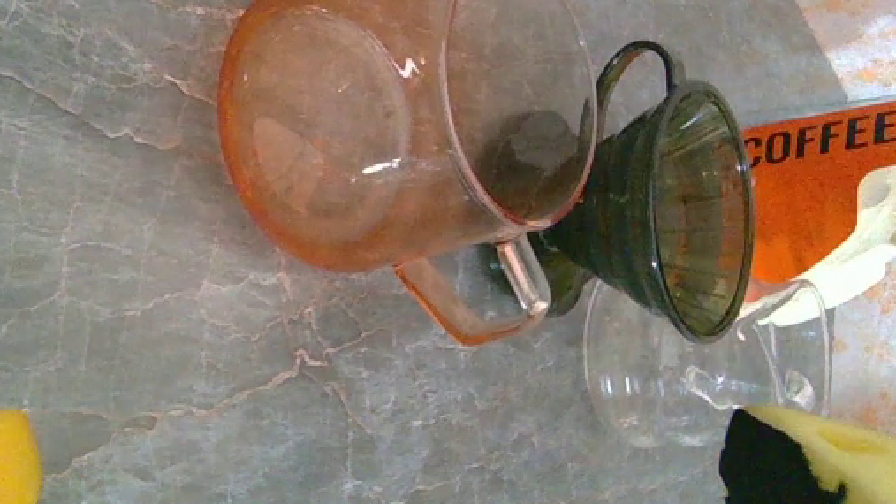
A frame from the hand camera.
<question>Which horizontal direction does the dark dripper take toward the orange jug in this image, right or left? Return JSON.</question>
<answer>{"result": "left"}</answer>
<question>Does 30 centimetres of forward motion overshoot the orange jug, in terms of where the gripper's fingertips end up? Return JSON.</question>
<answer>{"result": true}</answer>
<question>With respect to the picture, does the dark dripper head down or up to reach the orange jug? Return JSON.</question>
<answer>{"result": "up"}</answer>
